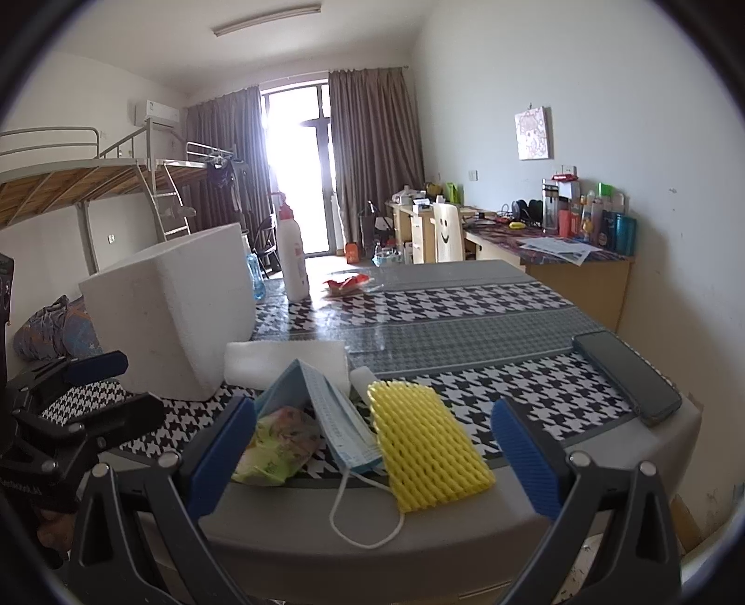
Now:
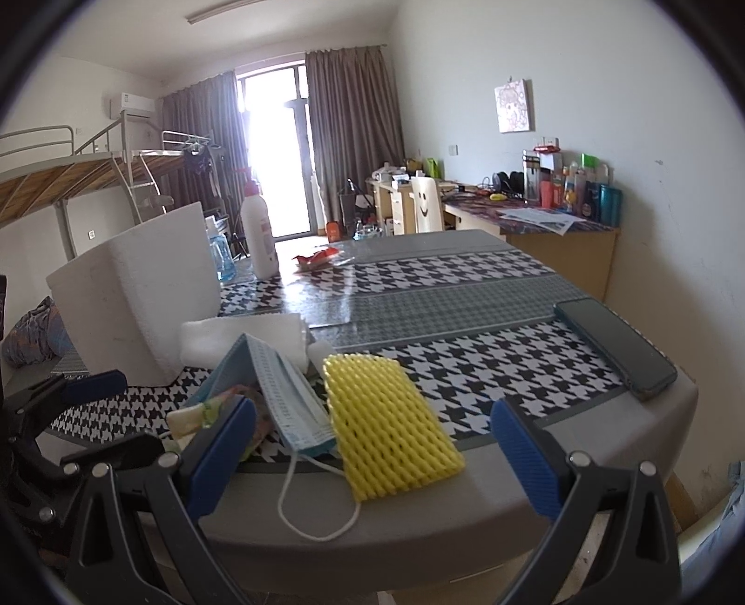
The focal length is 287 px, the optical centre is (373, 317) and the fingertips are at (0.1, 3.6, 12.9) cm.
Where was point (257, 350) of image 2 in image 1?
[309, 374]
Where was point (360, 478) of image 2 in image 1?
[405, 492]
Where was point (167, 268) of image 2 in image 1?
[209, 288]
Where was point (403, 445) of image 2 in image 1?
[443, 463]
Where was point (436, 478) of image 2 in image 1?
[471, 492]
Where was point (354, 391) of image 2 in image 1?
[399, 415]
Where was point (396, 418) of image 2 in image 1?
[436, 440]
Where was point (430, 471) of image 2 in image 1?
[467, 486]
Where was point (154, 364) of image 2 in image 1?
[194, 380]
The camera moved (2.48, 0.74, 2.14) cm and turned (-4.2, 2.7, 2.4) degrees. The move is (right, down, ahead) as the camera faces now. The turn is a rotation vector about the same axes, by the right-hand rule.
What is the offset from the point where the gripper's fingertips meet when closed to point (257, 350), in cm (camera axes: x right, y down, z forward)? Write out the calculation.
In image 1: (309, 374)
Lens distortion: too large to triangulate
Depth by eye ≈ 18.5 cm
Right of the camera ≈ -8.0 cm
Down from the camera ≈ 2.3 cm
From the fingertips = (right, down, depth) − fingertips = (-8.0, 2.3, 18.5) − (0.1, 3.6, 12.9) = (-8.1, -1.3, 5.6) cm
Would closing now pinch that exact spot? no
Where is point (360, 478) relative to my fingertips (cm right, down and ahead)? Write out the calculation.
In image 1: (405, 492)
Lens distortion: too large to triangulate
Depth by eye ≈ 14.2 cm
Right of the camera ≈ -0.7 cm
Down from the camera ≈ 9.1 cm
From the fingertips = (right, down, depth) − fingertips = (-0.7, 9.1, 14.2) − (0.1, 3.6, 12.9) = (-0.8, 5.5, 1.3) cm
Would closing now pinch that exact spot? no
